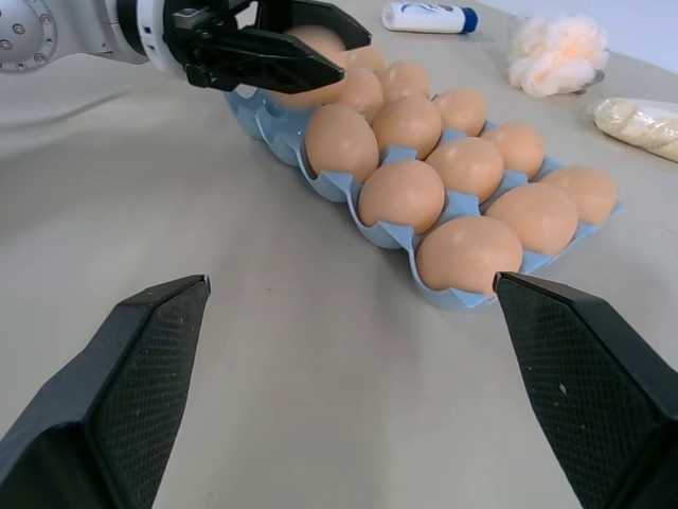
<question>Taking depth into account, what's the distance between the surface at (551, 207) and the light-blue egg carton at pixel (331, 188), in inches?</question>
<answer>Roughly 4.7 inches.</answer>
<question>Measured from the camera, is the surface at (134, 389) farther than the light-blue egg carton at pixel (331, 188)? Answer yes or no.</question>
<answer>no</answer>
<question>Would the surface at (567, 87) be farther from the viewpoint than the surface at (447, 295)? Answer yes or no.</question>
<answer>yes</answer>
